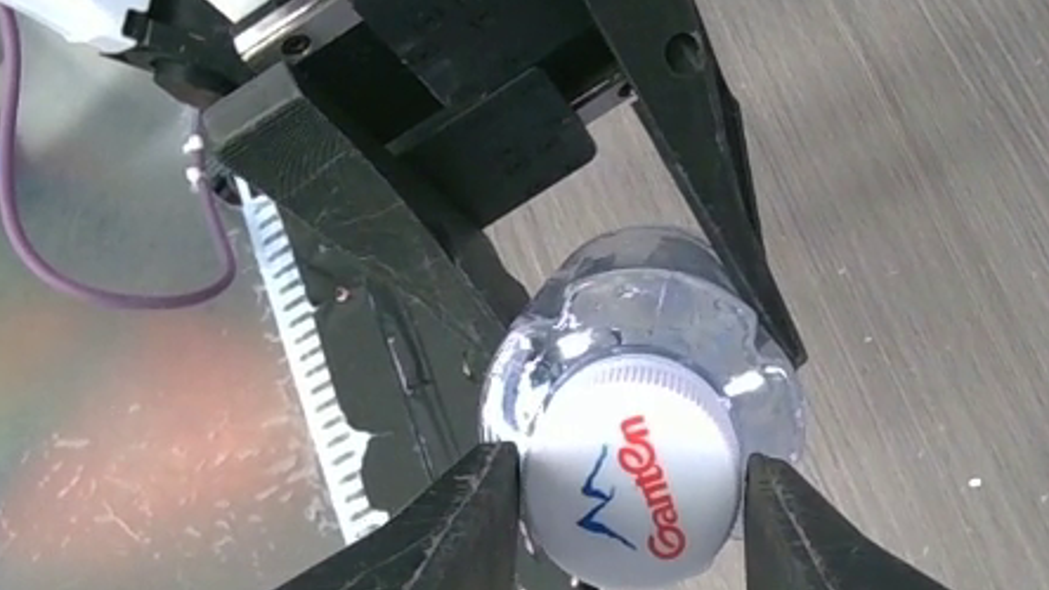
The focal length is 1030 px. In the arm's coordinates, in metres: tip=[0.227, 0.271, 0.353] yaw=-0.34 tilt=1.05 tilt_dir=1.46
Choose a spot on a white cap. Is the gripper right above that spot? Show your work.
White cap: pixel (629, 454)
Where the gripper would land: (904, 478)
Gap right in the picture ≈ 0.003 m
Gap up in the picture ≈ 0.001 m
Picture right, in the arm's axes = (cos(yaw), sin(yaw)) = (cos(-0.34), sin(-0.34)) = (0.943, -0.333)
Picture up, in the arm's axes = (-sin(yaw), cos(yaw)) = (0.333, 0.943)
Move = gap right · picture right + gap up · picture up = 0.003 · (0.943, -0.333) + 0.001 · (0.333, 0.943) = (0.003, 0.000) m
New position = tip + move = (0.227, 0.271) + (0.003, 0.000) = (0.230, 0.271) m
Distance to move = √(0.003² + 0.000²) = 0.003 m
Lined up (within 0.02 m)? 0.003 < 0.02, so yes
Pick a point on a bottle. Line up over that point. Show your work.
Bottle: pixel (643, 385)
Where the gripper would land: (904, 478)
Gap right in the picture ≈ 0.006 m (as if seen from straight overhead; perspective puts the point's pixel left of the landing spot)
Gap up in the picture ≈ 0.011 m
Picture right, in the arm's axes = (cos(yaw), sin(yaw)) = (cos(-0.34), sin(-0.34)) = (0.943, -0.333)
Picture up, in the arm's axes = (-sin(yaw), cos(yaw)) = (0.333, 0.943)
Move = gap right · picture right + gap up · picture up = 0.006 · (0.943, -0.333) + 0.011 · (0.333, 0.943) = (0.009, 0.008) m
New position = tip + move = (0.227, 0.271) + (0.009, 0.008) = (0.236, 0.279) m
Distance to move = √(0.009² + 0.008²) = 0.012 m
Lined up before the move (within 0.02 m)? 0.012 < 0.02, so yes
